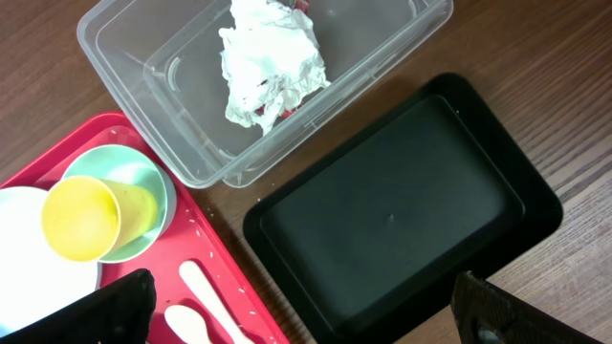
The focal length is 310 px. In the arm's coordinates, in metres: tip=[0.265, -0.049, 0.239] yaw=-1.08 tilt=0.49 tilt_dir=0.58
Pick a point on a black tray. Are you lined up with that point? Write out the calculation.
Black tray: at (402, 220)
Where the gripper would land: (315, 215)
Offset right in the image ~ 0.095 m
Offset up in the image ~ -0.004 m
Image right, in the arm's axes = (cos(yaw), sin(yaw)) = (cos(-1.08), sin(-1.08)) = (0.471, -0.882)
Image up, in the arm's axes = (-sin(yaw), cos(yaw)) = (0.882, 0.471)
Move = offset right * image right + offset up * image up = 0.095 * (0.471, -0.882) + (-0.004) * (0.882, 0.471) = (0.041, -0.086) m
Target = tip + move = (0.265, -0.049) + (0.041, -0.086) = (0.306, -0.135) m
Length of the move = sqrt(0.041**2 + (-0.086)**2) = 0.095 m
Lined up (within 0.02 m)? 0.095 >= 0.02, so no
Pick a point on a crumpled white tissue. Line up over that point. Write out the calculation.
Crumpled white tissue: at (270, 62)
Where the gripper would land: (315, 215)
Offset right in the image ~ -0.045 m
Offset up in the image ~ 0.156 m
Image right, in the arm's axes = (cos(yaw), sin(yaw)) = (cos(-1.08), sin(-1.08)) = (0.471, -0.882)
Image up, in the arm's axes = (-sin(yaw), cos(yaw)) = (0.882, 0.471)
Move = offset right * image right + offset up * image up = -0.045 * (0.471, -0.882) + 0.156 * (0.882, 0.471) = (0.116, 0.113) m
Target = tip + move = (0.265, -0.049) + (0.116, 0.113) = (0.381, 0.064) m
Length of the move = sqrt(0.116**2 + 0.113**2) = 0.162 m
Lined up before the move (within 0.02 m)? 0.162 >= 0.02, so no
